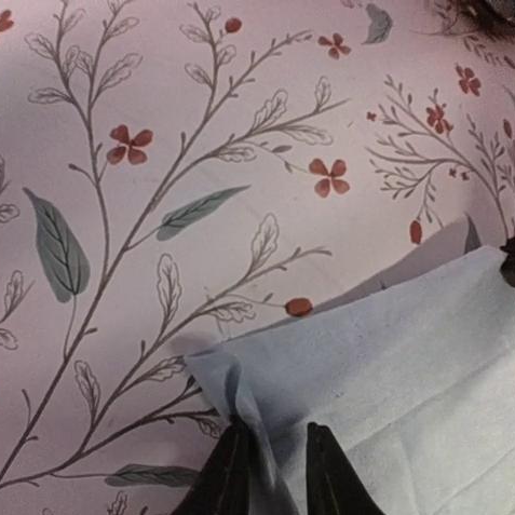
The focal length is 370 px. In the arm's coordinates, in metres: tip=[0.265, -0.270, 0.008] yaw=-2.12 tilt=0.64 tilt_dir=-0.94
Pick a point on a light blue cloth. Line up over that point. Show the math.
Light blue cloth: pixel (407, 369)
Spot straight below the gripper: (273, 435)
Gap right in the image ≈ 0.045 m
Gap up in the image ≈ 0.017 m
Image right, in the arm's axes = (cos(yaw), sin(yaw)) = (cos(-2.12), sin(-2.12)) = (-0.522, -0.853)
Image up, in the arm's axes = (-sin(yaw), cos(yaw)) = (0.853, -0.522)
Move = gap right × image right + gap up × image up = 0.045 × (-0.522, -0.853) + 0.017 × (0.853, -0.522) = (-0.009, -0.047) m
Goal = tip + move = (0.265, -0.270) + (-0.009, -0.047) = (0.256, -0.317) m
Length of the move = √((-0.009)² + (-0.047)²) = 0.048 m
Lined up before moving (within 0.02 m)? 0.048 ≥ 0.02, so no
